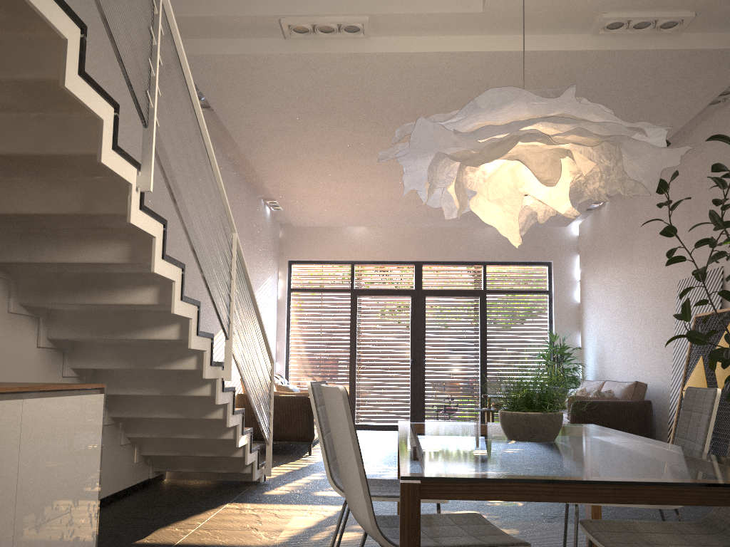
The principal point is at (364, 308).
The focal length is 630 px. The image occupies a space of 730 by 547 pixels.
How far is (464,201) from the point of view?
7.64 ft

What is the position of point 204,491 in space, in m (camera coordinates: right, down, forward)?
(-1.28, 1.47, 5.06)

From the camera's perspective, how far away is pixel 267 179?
319 inches

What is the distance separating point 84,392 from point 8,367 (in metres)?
0.69

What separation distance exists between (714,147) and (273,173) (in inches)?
191

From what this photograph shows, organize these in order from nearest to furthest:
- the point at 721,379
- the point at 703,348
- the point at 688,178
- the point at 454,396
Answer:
1. the point at 721,379
2. the point at 703,348
3. the point at 688,178
4. the point at 454,396

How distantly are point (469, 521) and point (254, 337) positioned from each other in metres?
3.05

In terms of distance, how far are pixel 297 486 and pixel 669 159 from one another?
4030 mm

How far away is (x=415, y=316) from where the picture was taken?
35.6ft

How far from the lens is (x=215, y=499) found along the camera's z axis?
4.72m

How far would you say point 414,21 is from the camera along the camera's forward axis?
4.66 m

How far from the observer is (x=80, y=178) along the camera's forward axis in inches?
111

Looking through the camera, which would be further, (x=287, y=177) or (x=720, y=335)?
(x=287, y=177)

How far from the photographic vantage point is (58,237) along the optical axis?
3.10m

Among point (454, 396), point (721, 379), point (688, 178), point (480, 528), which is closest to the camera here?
point (480, 528)

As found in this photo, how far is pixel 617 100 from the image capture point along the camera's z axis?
5637 mm

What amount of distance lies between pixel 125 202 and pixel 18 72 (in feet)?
2.24

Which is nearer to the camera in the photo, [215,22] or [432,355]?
[215,22]

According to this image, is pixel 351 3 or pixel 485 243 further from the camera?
pixel 485 243

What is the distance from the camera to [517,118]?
87.6 inches

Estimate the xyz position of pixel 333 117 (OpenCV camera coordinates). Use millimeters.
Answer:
(-300, -1850, 6106)

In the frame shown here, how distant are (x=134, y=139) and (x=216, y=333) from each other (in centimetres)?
279

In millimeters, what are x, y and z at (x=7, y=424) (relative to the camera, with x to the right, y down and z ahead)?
(-1324, 430, 2338)
